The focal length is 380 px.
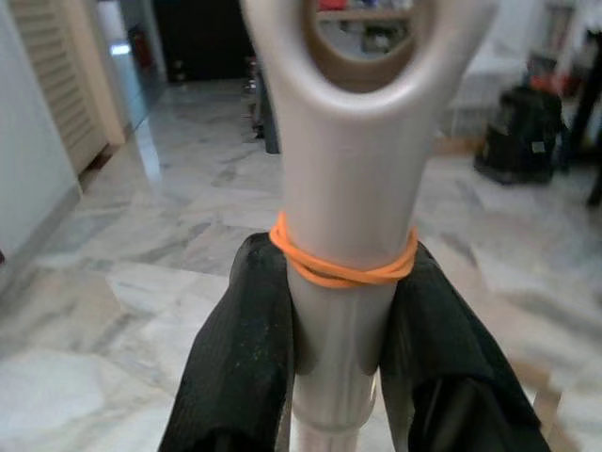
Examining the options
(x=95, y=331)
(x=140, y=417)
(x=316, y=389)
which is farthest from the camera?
(x=95, y=331)

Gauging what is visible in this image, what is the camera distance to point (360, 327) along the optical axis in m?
0.072

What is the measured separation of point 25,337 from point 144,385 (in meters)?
0.407

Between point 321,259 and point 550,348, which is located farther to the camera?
point 550,348

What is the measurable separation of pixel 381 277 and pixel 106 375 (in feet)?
3.553

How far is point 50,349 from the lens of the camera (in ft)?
3.338

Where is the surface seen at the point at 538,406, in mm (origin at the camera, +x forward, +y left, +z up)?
(818, -507, -391)

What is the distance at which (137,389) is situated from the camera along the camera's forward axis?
0.918 meters

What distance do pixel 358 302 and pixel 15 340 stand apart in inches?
51.18

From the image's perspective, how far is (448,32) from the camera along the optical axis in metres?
0.069

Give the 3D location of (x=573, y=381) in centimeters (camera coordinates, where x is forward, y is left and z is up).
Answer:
(91.3, -65.0, -37.8)

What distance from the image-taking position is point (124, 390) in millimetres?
916

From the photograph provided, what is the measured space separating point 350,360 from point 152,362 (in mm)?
1037

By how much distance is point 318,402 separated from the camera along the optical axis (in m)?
0.088

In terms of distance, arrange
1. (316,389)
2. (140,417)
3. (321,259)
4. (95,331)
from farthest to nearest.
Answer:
(95,331) → (140,417) → (316,389) → (321,259)

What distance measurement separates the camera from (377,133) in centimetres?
7.5

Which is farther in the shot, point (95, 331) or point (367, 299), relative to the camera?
point (95, 331)

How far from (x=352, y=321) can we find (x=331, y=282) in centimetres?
1.2

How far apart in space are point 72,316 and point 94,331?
0.107 metres

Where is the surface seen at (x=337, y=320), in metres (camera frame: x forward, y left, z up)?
(0.069, -0.006, -0.017)

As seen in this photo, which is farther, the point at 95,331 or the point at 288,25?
the point at 95,331

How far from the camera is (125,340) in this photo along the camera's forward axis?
103.9 centimetres

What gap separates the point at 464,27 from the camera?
0.068 m
